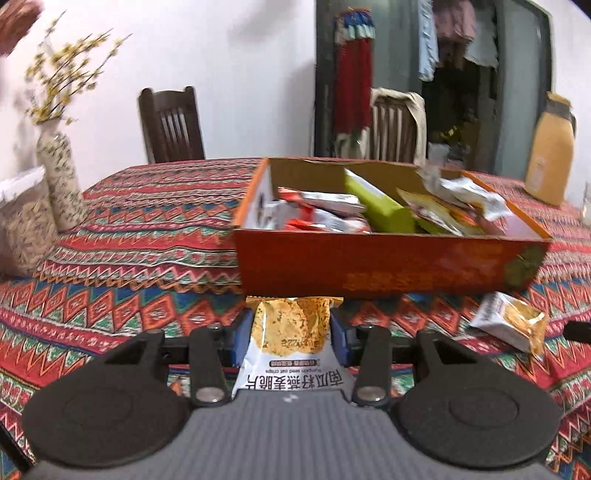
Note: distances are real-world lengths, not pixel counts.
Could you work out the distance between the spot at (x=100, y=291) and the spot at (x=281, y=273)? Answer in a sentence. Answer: Going straight from the spot at (x=100, y=291) to the spot at (x=281, y=273) covers 19.1 centimetres.
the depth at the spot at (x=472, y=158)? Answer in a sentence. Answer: The distance between the lens and the spot at (x=472, y=158) is 305.3 centimetres.
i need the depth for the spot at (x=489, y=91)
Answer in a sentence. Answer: Seen from the camera, the spot at (x=489, y=91) lies at a depth of 250.0 centimetres.
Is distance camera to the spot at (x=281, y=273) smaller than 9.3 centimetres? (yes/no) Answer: No
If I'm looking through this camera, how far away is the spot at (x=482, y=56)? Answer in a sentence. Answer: Relative to the camera, the spot at (x=482, y=56) sits at a depth of 182.1 centimetres.
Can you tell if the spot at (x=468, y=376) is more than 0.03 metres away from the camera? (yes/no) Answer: Yes
